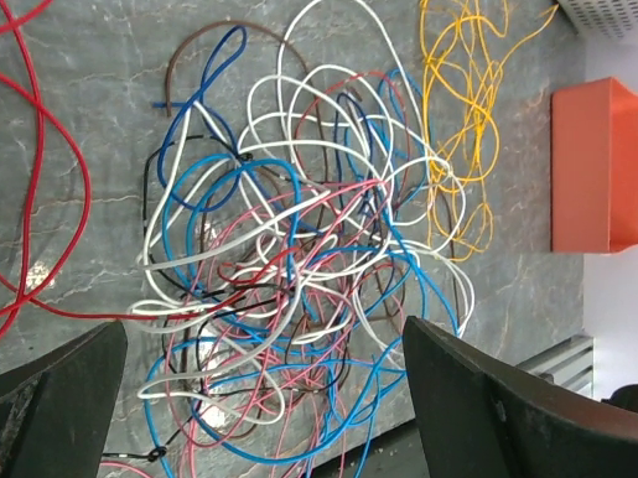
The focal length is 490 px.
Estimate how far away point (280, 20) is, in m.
0.266
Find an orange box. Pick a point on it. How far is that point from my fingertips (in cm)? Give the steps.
Where the fingertips would meet: pixel (263, 332), depth ~ 14.9 cm
Orange box: pixel (596, 115), depth ~ 53.5 cm
Ahead = object depth - fingertip depth = 53.5 - 14.9 = 38.6 cm
Right of the fingertips ~ 36.7 cm
Down from the fingertips ~ -19.3 cm
Straight-line distance = sqrt(ahead**2 + right**2 + down**2) = sqrt(38.6**2 + 36.7**2 + (-19.3)**2) = 56.7 cm
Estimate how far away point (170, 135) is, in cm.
21.8
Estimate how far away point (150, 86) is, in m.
0.214
